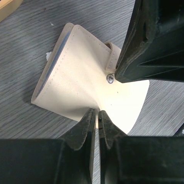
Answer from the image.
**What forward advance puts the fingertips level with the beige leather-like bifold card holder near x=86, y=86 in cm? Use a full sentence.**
The along-axis distance from the fingertips to the beige leather-like bifold card holder near x=86, y=86 works out to 1.1 centimetres.

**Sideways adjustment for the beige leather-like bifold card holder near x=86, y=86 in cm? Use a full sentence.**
The side offset from the fingertips to the beige leather-like bifold card holder near x=86, y=86 works out to 0.8 centimetres to the left.

